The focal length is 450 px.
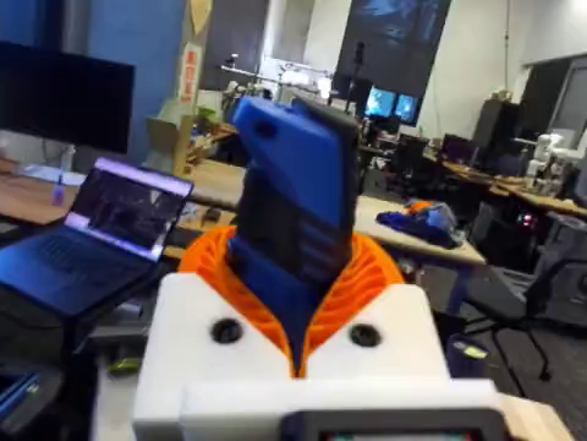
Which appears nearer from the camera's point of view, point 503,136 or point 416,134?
point 503,136

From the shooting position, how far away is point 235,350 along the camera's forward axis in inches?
5.19

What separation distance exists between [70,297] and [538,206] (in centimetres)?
408.4

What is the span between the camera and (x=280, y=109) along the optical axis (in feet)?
0.507

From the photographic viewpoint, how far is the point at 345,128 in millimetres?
151

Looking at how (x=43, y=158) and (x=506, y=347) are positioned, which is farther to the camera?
(x=506, y=347)

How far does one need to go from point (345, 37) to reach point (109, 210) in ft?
19.071

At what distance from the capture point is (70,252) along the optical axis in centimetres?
99.8

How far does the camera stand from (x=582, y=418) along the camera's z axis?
2.474 m

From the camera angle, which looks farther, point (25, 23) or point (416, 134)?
point (416, 134)

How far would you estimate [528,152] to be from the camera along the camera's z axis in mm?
5338

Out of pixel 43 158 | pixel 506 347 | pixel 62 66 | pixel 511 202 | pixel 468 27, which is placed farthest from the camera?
pixel 468 27

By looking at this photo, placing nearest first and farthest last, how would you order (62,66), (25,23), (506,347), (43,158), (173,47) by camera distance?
1. (62,66)
2. (43,158)
3. (25,23)
4. (506,347)
5. (173,47)

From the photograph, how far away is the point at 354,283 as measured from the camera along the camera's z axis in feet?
0.521

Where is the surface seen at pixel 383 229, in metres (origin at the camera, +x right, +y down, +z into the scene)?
(0.460, 0.047, 2.299)

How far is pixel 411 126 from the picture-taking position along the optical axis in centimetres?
655.4

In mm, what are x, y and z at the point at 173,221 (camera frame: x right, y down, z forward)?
(-283, 1, 1049)

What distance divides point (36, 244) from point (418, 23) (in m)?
6.412

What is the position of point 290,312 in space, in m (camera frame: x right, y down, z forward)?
(-0.001, 0.035, 0.168)

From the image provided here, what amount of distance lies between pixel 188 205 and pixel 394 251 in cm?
99.2

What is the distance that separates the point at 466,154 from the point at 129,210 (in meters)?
5.743

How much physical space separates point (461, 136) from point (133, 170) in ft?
20.641

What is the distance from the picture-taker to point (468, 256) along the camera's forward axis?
220.6 cm
